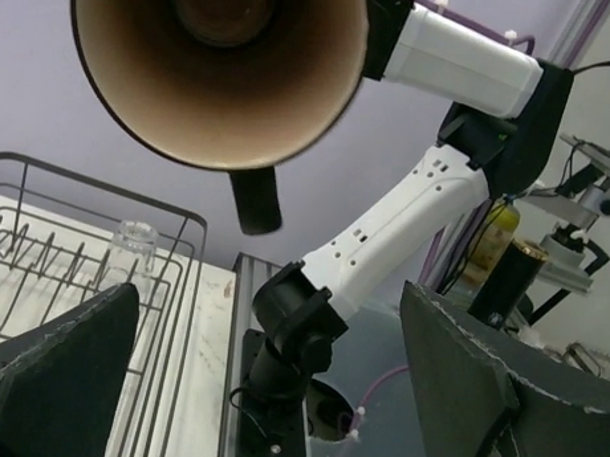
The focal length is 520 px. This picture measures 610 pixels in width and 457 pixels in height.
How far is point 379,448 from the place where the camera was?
0.565 metres

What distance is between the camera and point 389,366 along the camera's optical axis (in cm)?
71.7

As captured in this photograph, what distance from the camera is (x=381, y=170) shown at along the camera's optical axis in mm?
786

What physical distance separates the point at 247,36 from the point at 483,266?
39.02 inches

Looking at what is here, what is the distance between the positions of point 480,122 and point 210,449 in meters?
0.401

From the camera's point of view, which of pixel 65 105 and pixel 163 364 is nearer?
pixel 163 364

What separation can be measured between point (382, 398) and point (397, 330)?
0.181 meters

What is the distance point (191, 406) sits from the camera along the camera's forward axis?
1.682 ft

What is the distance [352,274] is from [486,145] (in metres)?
0.175

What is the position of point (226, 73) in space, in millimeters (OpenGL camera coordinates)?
(-27, 52, -174)

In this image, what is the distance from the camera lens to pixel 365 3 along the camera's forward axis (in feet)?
0.389

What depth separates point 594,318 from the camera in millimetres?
2431

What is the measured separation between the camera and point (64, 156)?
29.23 inches

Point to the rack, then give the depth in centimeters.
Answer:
[21, 257], 60.4 centimeters

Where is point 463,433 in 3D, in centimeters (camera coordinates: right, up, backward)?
(3.0, -3.9, -9.7)

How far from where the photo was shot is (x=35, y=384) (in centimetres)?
8.8

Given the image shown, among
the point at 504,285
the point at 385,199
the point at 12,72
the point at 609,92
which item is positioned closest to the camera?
the point at 385,199

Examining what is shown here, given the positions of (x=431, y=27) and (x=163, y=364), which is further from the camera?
(x=163, y=364)
